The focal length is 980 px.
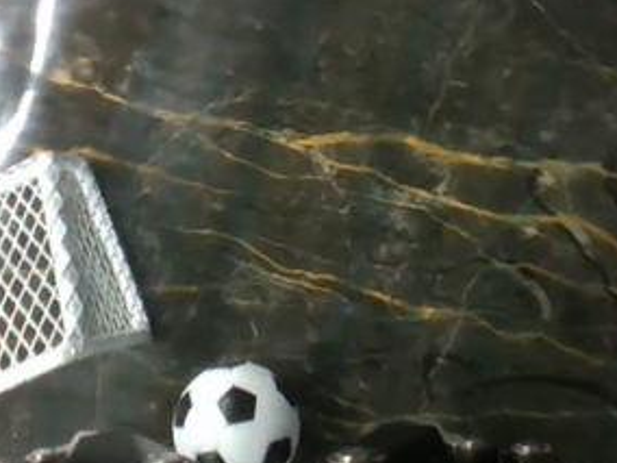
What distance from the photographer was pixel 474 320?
11.41 inches

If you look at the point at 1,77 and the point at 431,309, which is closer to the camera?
the point at 431,309

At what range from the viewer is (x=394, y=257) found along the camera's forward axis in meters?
0.294

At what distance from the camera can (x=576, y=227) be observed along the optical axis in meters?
0.286

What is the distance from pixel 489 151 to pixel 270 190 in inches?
2.64

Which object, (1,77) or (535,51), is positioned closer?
(535,51)

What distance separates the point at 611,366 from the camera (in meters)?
0.283

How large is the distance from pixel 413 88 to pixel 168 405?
123 mm

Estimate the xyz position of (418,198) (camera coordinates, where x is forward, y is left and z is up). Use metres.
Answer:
(0.293, -0.033, 0.010)

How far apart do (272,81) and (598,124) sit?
97 mm

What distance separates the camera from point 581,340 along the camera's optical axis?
0.285 m

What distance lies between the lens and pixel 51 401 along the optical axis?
31.1 centimetres

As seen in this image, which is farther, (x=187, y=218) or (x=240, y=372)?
(x=187, y=218)

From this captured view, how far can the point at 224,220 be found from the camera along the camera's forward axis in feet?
0.994

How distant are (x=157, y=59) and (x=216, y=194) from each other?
1.87 inches

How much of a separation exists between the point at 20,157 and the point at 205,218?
65mm

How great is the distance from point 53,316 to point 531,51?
0.156m

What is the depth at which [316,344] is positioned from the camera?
297 millimetres

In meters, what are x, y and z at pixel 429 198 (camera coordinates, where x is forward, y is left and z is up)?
(0.293, -0.036, 0.010)

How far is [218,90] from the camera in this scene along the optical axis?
30.4 cm

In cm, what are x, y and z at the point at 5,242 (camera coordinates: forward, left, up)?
(30.8, 9.6, -0.3)
